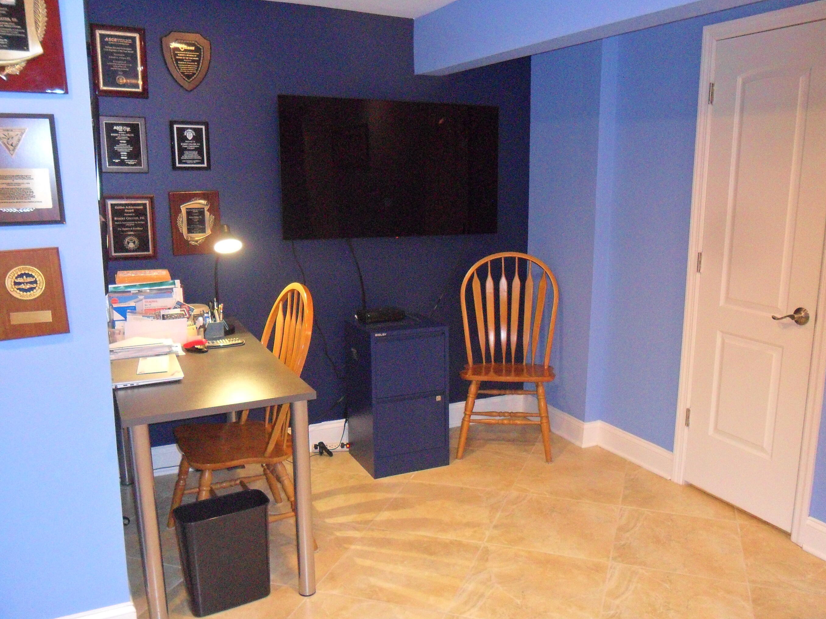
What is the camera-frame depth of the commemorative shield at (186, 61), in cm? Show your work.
Edge pixels: (187, 32), (187, 90)
True span across the view ≈ 26.8 cm
Span in the image = 90 − 32 = 58 px
Focal length ≈ 710 px
Distance = focal length × true span ÷ span in the image = 710 × 26.8 ÷ 58 = 328.1 cm
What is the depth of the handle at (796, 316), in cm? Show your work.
Edge pixels: (772, 315), (808, 322)
True span across the view ≈ 14.6 cm
Span in the image = √((808 − 772)² + (322 − 315)²) = 37 px
Distance = focal length × true span ÷ span in the image = 710 × 14.6 ÷ 37 = 280.2 cm
